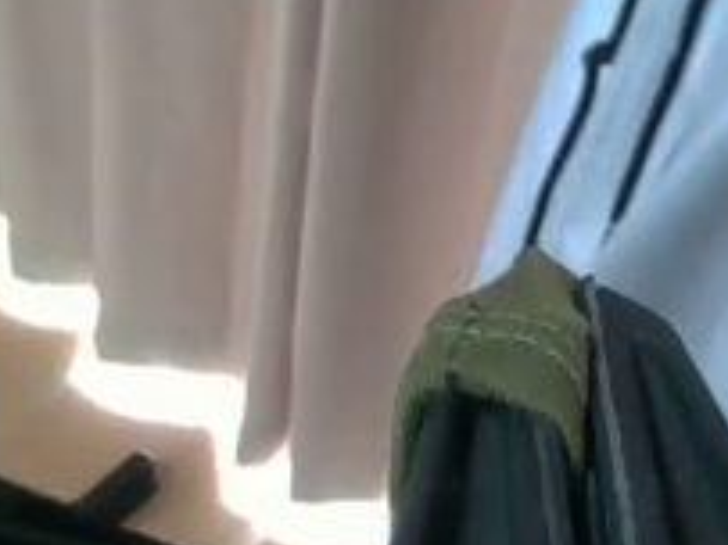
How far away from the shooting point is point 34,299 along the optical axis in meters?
1.223

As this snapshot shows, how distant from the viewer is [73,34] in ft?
3.197

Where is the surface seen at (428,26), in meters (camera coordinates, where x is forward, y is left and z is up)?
(0.779, -0.046, 0.159)

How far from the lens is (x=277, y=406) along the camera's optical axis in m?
1.105

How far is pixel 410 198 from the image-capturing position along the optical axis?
874 mm

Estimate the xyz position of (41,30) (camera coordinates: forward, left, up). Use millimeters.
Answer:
(990, 255, 193)

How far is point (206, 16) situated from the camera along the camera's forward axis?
2.881 ft

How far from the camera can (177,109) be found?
0.951m

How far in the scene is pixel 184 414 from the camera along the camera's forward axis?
1167 millimetres

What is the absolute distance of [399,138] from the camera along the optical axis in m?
0.848

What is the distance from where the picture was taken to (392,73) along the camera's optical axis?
81.9 cm
